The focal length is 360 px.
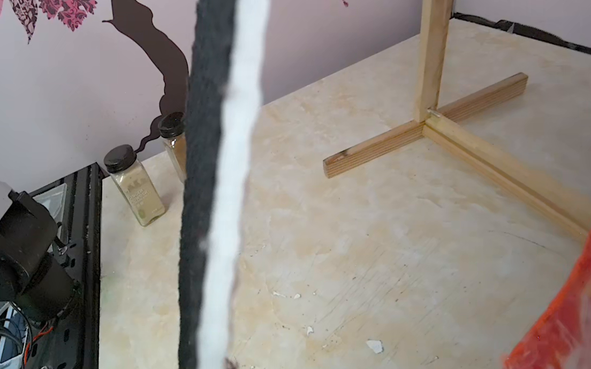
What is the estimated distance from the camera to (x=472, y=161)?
453mm

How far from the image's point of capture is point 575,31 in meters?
0.627

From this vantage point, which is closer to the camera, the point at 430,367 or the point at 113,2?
the point at 430,367

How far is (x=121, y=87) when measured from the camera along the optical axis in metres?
0.602

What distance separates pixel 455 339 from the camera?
0.331 meters

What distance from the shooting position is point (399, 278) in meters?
0.377

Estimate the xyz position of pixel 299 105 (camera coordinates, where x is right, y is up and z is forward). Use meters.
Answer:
(0.000, 0.129, 0.643)

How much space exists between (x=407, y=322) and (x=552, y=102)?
337 millimetres

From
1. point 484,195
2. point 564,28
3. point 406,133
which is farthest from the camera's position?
point 564,28

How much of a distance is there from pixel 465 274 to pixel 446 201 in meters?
0.087

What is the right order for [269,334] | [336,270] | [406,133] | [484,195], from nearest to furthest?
[269,334] < [336,270] < [484,195] < [406,133]

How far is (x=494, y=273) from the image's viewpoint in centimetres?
36.9

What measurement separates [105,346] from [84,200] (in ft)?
0.946

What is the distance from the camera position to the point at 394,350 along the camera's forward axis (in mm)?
329

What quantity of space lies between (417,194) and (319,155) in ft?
0.456

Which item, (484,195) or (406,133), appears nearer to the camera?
(484,195)

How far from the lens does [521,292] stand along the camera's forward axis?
13.91 inches

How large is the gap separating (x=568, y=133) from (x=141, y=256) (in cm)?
51.4

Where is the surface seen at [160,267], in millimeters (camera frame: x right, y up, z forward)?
(-171, -98, 430)

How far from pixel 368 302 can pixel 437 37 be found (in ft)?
0.880

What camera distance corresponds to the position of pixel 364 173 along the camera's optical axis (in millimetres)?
488

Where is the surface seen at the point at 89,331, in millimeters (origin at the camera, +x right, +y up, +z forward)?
(-240, -161, 376)

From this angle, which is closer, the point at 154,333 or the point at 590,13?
the point at 154,333
